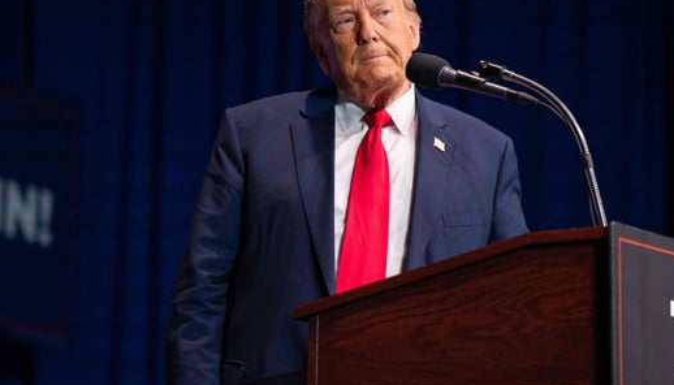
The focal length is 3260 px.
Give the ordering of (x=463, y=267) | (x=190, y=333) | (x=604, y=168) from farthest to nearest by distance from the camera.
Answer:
(x=604, y=168) > (x=190, y=333) > (x=463, y=267)

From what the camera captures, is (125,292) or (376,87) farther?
(125,292)

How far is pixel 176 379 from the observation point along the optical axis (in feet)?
15.1

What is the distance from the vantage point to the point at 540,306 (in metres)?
3.46

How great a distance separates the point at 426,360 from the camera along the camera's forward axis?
3.68 metres

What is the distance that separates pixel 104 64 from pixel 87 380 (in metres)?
1.21

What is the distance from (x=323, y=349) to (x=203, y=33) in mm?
8334

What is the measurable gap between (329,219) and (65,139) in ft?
23.8

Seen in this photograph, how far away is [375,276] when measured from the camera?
463 centimetres

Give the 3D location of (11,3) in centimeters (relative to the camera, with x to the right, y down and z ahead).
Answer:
(-122, -71, 1219)

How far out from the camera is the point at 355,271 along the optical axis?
4.66m

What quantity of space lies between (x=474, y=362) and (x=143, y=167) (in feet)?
28.1

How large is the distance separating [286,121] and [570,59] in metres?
6.39

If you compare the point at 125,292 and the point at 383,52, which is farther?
the point at 125,292

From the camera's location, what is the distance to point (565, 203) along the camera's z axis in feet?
36.6

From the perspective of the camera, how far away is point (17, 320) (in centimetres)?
1160

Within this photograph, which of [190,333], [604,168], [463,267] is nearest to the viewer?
[463,267]

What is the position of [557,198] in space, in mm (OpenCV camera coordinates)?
(756, 20, 11189)

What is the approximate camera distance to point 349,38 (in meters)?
5.03

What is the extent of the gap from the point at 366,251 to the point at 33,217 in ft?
23.8

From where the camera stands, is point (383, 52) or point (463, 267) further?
point (383, 52)

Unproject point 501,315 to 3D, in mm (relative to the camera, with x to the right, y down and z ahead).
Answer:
(179, 134, 3543)

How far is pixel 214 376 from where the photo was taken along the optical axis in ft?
15.2
